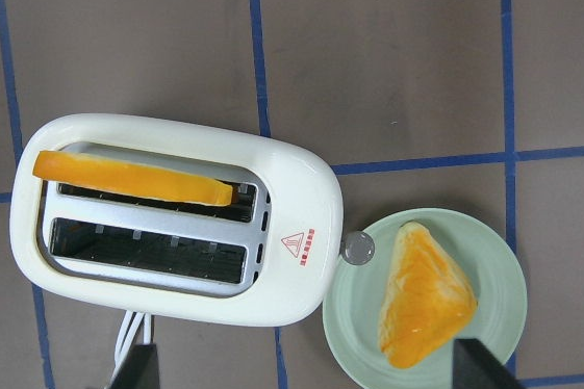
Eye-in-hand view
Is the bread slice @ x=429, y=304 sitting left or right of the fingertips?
right
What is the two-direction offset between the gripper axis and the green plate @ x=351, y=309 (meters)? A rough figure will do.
right by 0.07 meters, then down by 0.11 meters
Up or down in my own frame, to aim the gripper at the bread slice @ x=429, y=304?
down
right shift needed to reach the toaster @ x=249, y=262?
no
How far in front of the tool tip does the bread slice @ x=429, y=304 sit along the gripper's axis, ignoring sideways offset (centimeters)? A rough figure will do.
27 centimeters
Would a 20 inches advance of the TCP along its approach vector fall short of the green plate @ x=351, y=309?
no
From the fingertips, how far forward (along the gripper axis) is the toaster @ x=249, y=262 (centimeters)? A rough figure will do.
16 centimeters
